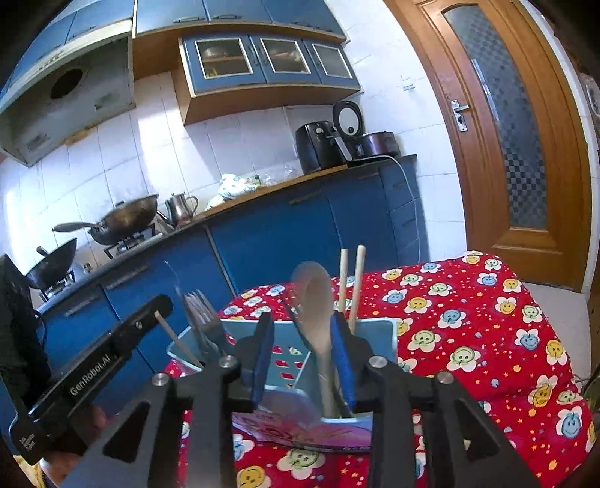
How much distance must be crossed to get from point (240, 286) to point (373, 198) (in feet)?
2.38

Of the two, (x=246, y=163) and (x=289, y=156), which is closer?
(x=246, y=163)

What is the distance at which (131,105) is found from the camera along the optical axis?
733 millimetres

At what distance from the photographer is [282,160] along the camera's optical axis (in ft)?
4.25

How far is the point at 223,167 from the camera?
111.3cm

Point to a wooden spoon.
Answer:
[316,320]

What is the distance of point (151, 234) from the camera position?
2.521 ft

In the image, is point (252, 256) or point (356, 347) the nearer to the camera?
point (356, 347)

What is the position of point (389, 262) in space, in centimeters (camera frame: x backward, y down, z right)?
(-114.7, 0.9, 46.3)

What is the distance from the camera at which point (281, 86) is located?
92.5cm

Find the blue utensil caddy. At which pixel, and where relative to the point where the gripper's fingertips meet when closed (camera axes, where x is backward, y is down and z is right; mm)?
[378, 330], offset (-20, 12, 54)

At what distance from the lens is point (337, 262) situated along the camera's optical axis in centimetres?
94.1

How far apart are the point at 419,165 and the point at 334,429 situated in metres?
1.47

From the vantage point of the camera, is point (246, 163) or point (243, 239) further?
point (246, 163)

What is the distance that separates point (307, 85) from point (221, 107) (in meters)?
0.48

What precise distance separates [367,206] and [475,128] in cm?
77.2

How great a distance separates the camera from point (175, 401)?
0.198 feet

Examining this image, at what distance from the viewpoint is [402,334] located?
0.25 metres

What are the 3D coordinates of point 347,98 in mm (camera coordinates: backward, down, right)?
(-1329, -1164, 332)
